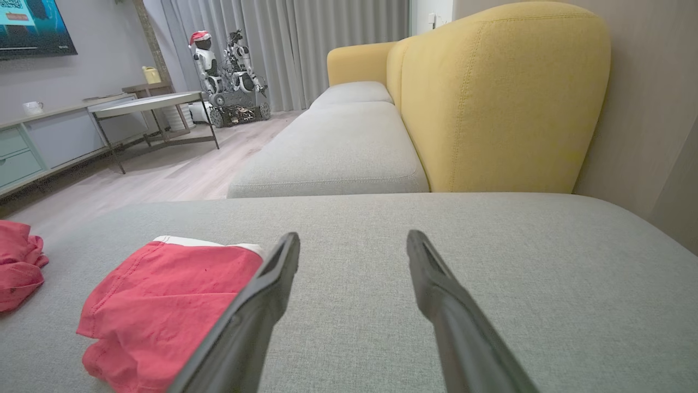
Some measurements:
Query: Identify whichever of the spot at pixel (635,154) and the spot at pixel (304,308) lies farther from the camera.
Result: The spot at pixel (635,154).
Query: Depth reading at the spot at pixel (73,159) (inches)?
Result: 75.8 inches.
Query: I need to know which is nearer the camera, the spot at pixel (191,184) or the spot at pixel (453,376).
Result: The spot at pixel (453,376).
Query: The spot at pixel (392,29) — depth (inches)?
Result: 125.9 inches.
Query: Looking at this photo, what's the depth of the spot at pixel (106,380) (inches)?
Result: 9.1 inches.
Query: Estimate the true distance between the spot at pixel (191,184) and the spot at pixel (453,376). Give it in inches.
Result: 75.7 inches.
